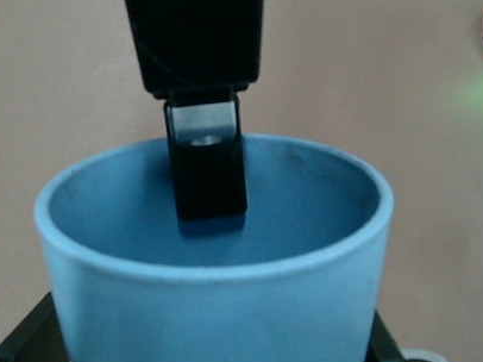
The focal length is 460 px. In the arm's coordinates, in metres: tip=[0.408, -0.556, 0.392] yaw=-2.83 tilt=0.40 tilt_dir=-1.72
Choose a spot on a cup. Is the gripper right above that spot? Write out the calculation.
Cup: pixel (218, 323)
Going straight down, the gripper lands at: (207, 321)
Offset right in the picture ≈ -0.008 m, ignoring height (the point only appears right of the landing spot because of the viewpoint)
Offset up in the picture ≈ 0.007 m
Picture right, in the arm's axes = (cos(yaw), sin(yaw)) = (cos(-2.83), sin(-2.83)) = (-0.952, -0.307)
Picture up, in the arm's axes = (-sin(yaw), cos(yaw)) = (0.307, -0.952)
Move = offset right × picture right + offset up × picture up = -0.008 × (-0.952, -0.307) + 0.007 × (0.307, -0.952) = (0.010, -0.004) m
Target = tip + move = (0.408, -0.556) + (0.010, -0.004) = (0.418, -0.560) m
Distance to move = √(0.010² + (-0.004)²) = 0.011 m
Lined up (within 0.02 m)? 0.011 < 0.02, so yes
